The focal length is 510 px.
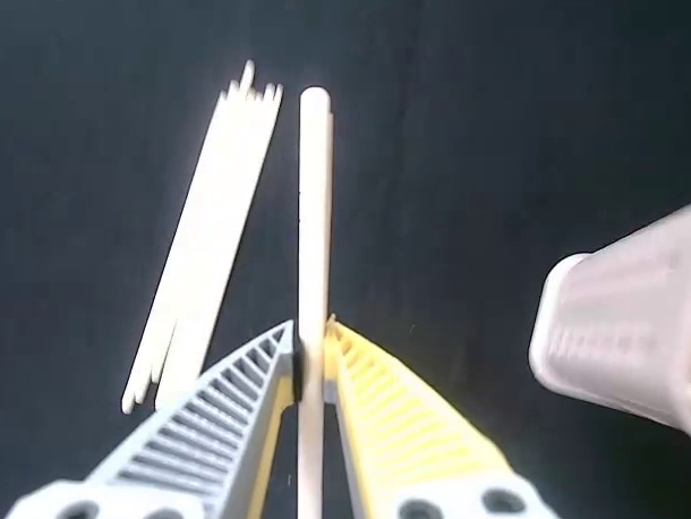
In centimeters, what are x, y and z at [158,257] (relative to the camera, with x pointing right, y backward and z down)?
(-12.0, -32.6, -0.1)

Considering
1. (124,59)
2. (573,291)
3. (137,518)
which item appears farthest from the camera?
(124,59)

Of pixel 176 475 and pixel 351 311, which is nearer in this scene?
pixel 176 475

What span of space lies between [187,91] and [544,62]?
8.92 inches

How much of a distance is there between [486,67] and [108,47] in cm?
25.3

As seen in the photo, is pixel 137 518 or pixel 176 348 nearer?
pixel 137 518

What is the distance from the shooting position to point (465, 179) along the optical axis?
0.312 meters

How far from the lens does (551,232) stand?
0.301 metres

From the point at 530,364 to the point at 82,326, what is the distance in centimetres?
27.3

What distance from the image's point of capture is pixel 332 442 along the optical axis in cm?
28.7

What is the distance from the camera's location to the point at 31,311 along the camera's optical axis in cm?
32.9

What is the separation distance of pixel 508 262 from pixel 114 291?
24.3 centimetres

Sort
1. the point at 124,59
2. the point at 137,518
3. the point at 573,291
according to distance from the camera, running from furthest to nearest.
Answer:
the point at 124,59, the point at 573,291, the point at 137,518

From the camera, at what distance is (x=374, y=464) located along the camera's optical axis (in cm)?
8.8

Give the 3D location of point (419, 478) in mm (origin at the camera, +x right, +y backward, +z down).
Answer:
(12, -84, 35)

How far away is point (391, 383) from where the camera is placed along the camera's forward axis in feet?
0.356

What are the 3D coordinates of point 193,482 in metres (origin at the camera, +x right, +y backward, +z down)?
(-0.024, -0.079, 0.034)

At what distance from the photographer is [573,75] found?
1.029 ft

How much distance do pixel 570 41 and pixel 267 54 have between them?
188mm

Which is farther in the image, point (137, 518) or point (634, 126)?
point (634, 126)

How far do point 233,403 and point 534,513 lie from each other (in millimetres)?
56

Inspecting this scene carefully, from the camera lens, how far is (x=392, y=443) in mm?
92

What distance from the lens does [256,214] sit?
1.060 feet
